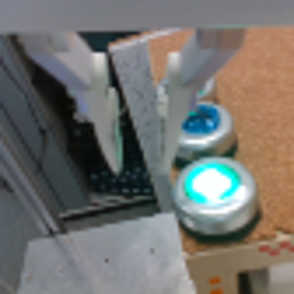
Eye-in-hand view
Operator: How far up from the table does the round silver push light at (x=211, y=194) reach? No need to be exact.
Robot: The round silver push light at (x=211, y=194) stands 4 centimeters high.
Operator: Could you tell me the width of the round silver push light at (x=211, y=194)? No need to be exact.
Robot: Width-wise, the round silver push light at (x=211, y=194) comes in at 6 centimeters.
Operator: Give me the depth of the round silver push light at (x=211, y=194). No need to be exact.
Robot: The distance between the camera and the round silver push light at (x=211, y=194) comes out to 29 centimeters.
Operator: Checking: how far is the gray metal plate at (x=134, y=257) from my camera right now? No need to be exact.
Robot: The estimated depth of the gray metal plate at (x=134, y=257) from the camera is 79 centimeters.
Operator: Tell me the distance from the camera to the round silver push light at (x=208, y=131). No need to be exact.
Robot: Measured from the camera, the round silver push light at (x=208, y=131) is 34 centimeters away.
